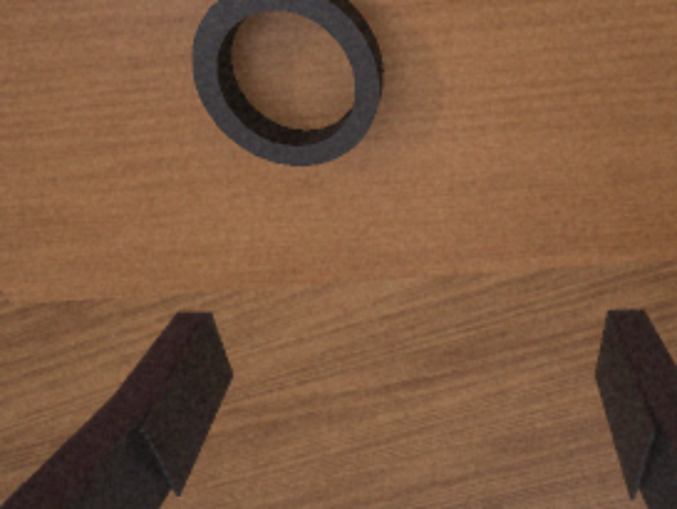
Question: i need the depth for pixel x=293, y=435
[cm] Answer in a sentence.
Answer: Seen from the camera, pixel x=293, y=435 lies at a depth of 53.8 centimeters.

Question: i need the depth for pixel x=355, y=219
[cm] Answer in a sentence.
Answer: Seen from the camera, pixel x=355, y=219 lies at a depth of 37.3 centimeters.

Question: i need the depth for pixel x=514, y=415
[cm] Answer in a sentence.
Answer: Seen from the camera, pixel x=514, y=415 lies at a depth of 47.4 centimeters.

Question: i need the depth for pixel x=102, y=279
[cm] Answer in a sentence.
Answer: Seen from the camera, pixel x=102, y=279 lies at a depth of 44.7 centimeters.

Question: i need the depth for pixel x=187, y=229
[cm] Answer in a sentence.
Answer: Seen from the camera, pixel x=187, y=229 lies at a depth of 40.4 centimeters.

